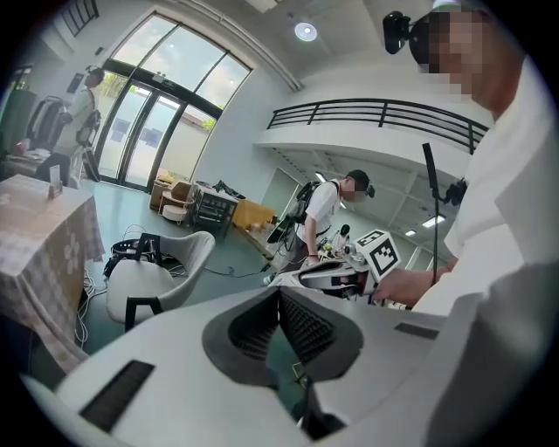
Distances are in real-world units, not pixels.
Please estimate how far the point at (374, 237) lies from the point at (313, 150). Reply in plain English. -> Close to 2.90 m.
Camera-to-point at (374, 237) range? Reply in plain English. -> Its depth is about 0.22 m.
Tell me the distance from the viewpoint to the point at (313, 150). Reply in plain English. -> 2.57 m, roughly.
